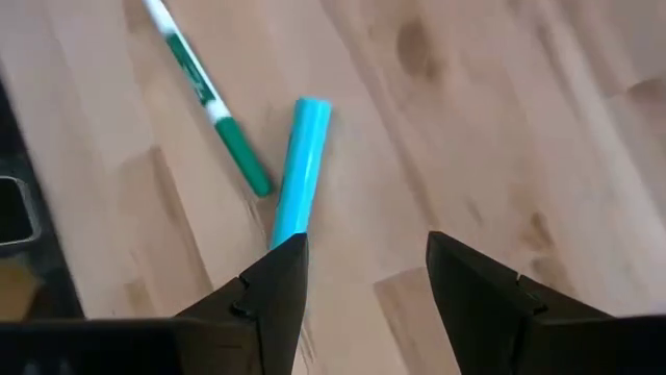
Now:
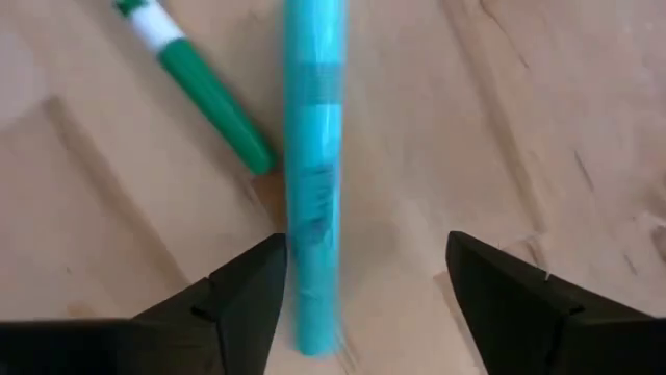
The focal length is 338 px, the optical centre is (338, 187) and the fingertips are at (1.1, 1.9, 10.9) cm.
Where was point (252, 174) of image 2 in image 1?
[257, 199]
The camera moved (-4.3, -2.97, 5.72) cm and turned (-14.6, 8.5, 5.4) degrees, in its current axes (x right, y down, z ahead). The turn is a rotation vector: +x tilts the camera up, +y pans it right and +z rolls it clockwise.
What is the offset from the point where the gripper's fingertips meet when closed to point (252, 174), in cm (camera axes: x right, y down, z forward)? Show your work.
In image 1: (257, 199)
Lens distortion: small
Without the rotation = (257, 199) rotated by (14.6, -8.5, -5.4) degrees = (196, 121)
Disparity in x = 196 - 252 = -56 px
Pixels from centre = 196 - 338 = -142 px
Depth = (focal length * move right - pixels from centre * move ahead) / disparity = (338 * (-4.3) - (-142) * 5.72) / (-56) = (-1453.4 - (-812.24)) / (-56) = -641.16 / (-56) = 11.4 cm
Right of the camera = (x - centre x) * depth / focal length = (252 - 338) * 11.4 / 338 = -2.9 cm
Down from the camera = (y - centre y) * depth / focal length = (174 - 187) * 11.4 / 338 = -0.4 cm
Offset = (right, down, depth) - fingertips = (-2.9, -0.4, 11.4) - (1.1, 1.9, 10.9) = (-4.0, -2.3, 0.5) cm
Between the fingers? no
